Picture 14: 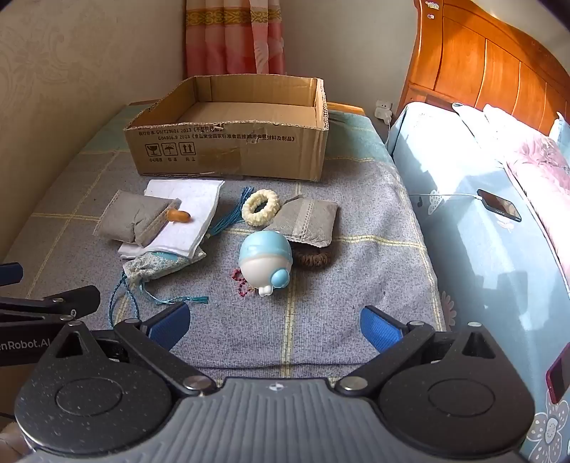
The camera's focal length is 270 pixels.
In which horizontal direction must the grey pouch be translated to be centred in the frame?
right
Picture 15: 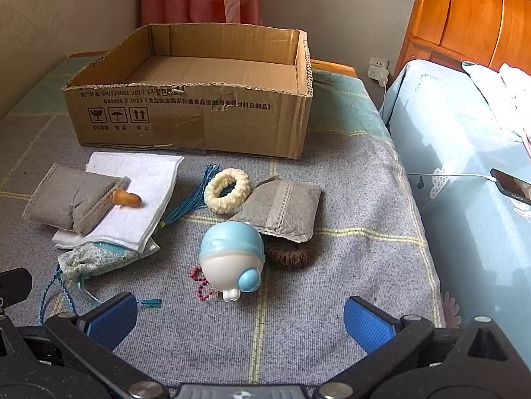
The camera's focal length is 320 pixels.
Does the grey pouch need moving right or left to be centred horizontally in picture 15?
right
